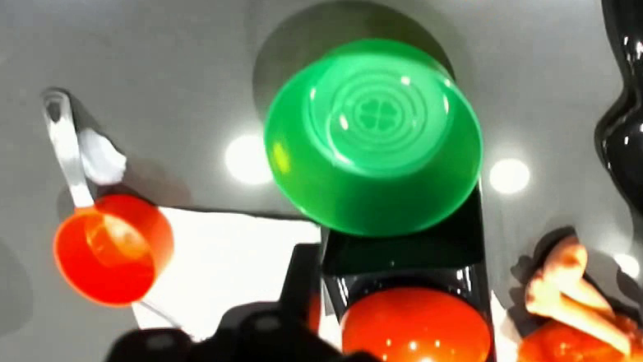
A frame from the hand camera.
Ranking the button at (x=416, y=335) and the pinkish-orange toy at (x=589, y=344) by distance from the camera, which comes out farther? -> the pinkish-orange toy
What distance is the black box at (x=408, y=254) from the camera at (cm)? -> about 34.3 cm
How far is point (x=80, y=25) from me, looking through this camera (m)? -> about 0.361 m
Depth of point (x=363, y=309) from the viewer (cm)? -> about 33.9 cm
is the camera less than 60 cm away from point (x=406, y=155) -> yes
